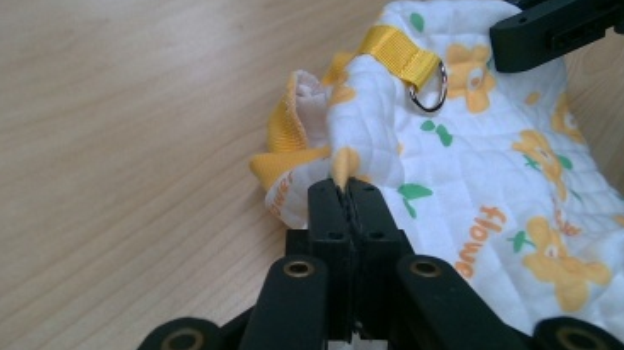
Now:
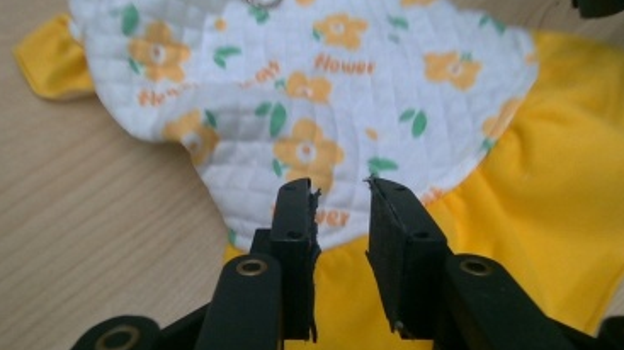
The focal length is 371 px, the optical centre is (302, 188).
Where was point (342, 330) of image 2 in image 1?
out of view
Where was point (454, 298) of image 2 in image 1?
on the gripper
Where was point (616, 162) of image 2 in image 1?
hidden
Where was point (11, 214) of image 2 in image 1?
out of view
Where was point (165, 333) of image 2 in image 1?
on the gripper
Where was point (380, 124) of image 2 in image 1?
hidden
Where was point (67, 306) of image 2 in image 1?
out of view
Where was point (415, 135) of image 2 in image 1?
hidden
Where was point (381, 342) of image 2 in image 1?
out of view
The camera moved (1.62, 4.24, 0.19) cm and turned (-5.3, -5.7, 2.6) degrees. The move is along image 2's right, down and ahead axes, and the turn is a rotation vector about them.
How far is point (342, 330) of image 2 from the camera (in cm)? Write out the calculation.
Match in image 1: out of view, so can't triangulate
Depth ≈ 13.9 cm
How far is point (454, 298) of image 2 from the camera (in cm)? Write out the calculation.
Match in image 1: it moves with the camera, so can't triangulate
Depth ≈ 6.8 cm
